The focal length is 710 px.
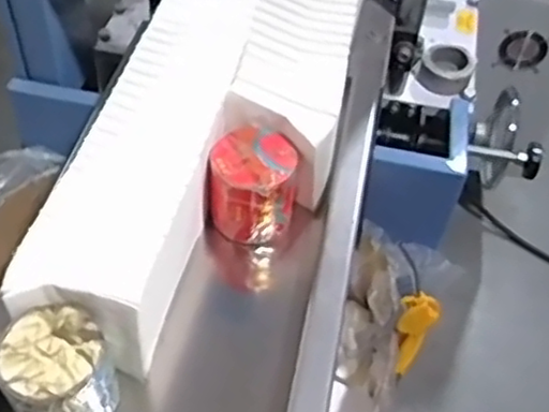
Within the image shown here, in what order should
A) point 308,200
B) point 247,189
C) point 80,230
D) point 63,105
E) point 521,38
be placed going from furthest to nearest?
point 521,38
point 63,105
point 308,200
point 247,189
point 80,230

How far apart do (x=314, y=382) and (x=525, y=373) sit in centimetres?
109.5

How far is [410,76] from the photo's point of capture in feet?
3.605

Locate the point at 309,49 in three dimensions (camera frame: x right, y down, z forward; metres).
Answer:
(0.037, -0.167, 0.765)

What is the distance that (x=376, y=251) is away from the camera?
39.06 inches

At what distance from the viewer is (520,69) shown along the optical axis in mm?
1422

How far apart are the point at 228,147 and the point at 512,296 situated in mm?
1174

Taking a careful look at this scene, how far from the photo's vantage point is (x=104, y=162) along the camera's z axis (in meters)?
0.654

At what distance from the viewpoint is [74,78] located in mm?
1037

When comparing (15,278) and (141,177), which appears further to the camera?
(141,177)

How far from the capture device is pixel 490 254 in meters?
1.751

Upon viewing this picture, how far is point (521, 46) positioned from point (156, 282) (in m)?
1.046

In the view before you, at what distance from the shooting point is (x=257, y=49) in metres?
0.760

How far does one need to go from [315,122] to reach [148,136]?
162mm

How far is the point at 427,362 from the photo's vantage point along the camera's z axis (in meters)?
1.566

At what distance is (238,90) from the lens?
72.0 cm

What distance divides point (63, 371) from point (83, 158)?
0.207m

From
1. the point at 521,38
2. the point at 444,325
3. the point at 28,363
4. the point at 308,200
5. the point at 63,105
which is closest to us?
the point at 28,363

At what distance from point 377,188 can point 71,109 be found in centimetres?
46.2

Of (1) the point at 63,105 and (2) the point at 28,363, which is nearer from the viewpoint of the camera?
(2) the point at 28,363

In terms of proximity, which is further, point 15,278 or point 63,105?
point 63,105

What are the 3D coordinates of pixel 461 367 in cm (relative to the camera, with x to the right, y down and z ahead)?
(40.2, 34.8, 156.7)

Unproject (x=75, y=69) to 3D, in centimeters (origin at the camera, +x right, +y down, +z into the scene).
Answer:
(-29.4, -20.2, 103.3)
